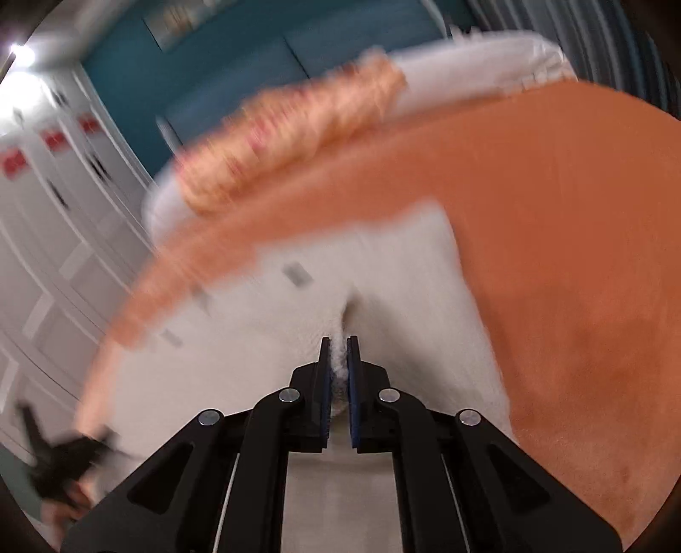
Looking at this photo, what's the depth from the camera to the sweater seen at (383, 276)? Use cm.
The sweater seen at (383, 276) is at a depth of 19.6 cm.

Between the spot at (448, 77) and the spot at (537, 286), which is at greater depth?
Comparing the spot at (537, 286) and the spot at (448, 77), the more distant object is the spot at (448, 77).

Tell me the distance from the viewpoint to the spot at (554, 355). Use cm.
The distance from the camera to the spot at (554, 355) is 10.4 cm.

